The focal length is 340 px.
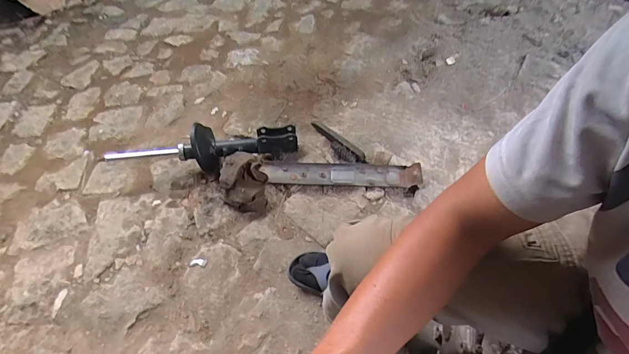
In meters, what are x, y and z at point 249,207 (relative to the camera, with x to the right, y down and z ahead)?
(-0.187, 0.089, 0.971)

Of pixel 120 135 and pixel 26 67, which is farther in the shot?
pixel 26 67

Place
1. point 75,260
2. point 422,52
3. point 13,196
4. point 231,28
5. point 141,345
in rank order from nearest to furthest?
1. point 141,345
2. point 75,260
3. point 13,196
4. point 422,52
5. point 231,28

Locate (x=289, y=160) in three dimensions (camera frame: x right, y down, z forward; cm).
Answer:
(-8.3, -5.6, 110.2)

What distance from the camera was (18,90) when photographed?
1.410 meters

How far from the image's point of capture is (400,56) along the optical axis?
1.346m

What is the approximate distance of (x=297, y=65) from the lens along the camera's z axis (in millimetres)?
1375

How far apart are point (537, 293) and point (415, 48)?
3.877ft

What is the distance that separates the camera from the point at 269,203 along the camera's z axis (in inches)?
39.85

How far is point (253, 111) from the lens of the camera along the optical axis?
1226 mm

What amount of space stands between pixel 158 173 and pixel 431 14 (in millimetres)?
1270

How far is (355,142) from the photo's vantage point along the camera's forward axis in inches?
45.01

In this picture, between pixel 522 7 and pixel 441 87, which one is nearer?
pixel 441 87

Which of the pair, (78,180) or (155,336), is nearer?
(155,336)

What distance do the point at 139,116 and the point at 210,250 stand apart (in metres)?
0.665

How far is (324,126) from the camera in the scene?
3.753 ft

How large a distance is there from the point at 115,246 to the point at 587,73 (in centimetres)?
107.4

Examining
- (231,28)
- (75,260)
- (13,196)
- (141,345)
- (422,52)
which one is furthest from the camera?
(231,28)

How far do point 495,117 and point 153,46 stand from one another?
1.467 meters

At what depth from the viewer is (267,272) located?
88.0 cm

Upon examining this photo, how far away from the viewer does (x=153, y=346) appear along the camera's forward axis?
0.810 meters

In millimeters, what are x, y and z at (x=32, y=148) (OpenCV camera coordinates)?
(-1031, -102, 1225)

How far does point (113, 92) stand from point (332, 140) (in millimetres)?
937
